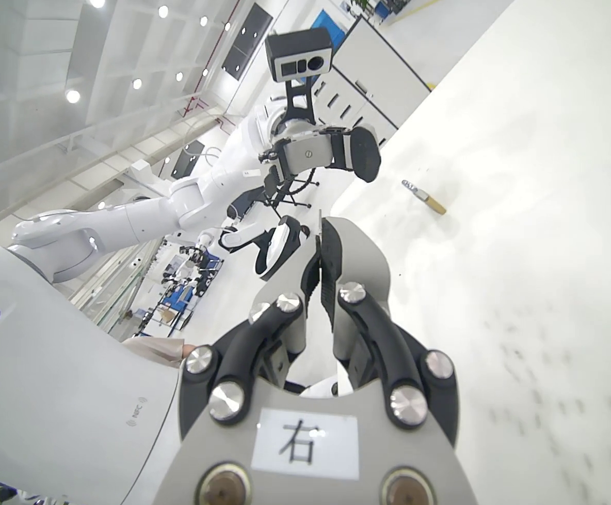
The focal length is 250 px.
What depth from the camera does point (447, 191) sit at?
326 millimetres

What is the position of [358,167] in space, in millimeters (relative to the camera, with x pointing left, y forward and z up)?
(-62, 271, 97)

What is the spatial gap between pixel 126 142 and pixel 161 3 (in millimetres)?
2744

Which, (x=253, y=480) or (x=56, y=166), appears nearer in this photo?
(x=253, y=480)

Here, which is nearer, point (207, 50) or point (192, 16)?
point (192, 16)

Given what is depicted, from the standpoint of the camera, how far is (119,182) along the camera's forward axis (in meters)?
4.96

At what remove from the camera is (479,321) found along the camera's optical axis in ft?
0.71

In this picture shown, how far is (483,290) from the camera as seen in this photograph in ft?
0.74

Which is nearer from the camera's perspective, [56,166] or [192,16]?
[56,166]

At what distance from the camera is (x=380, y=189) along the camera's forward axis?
49.6 centimetres

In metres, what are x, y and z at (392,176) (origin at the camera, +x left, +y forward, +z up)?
(-0.177, 0.477, 0.154)

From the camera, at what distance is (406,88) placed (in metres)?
1.92

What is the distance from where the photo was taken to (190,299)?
5074 mm

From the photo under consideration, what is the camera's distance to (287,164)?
279 millimetres

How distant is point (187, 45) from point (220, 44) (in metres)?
0.85

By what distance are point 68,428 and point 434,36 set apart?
435.8 centimetres

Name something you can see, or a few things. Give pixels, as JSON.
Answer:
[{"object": "key", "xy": [321, 219]}]

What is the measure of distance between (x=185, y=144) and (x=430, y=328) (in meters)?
6.65
